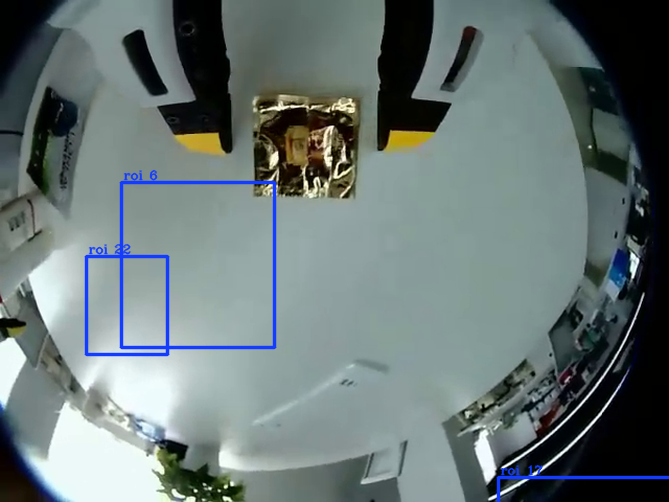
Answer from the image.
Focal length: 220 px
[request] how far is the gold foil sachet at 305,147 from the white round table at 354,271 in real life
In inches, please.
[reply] 3.6 in
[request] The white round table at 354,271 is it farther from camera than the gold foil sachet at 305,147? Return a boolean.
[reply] true
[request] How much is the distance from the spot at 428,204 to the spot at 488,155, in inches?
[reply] 2.8 in
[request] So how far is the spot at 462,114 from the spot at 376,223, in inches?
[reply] 4.2 in
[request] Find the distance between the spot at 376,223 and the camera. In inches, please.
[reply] 5.7 in
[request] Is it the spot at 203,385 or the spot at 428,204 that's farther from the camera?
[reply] the spot at 203,385
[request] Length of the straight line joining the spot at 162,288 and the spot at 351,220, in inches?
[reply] 6.5 in
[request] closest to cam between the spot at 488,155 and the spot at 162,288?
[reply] the spot at 488,155
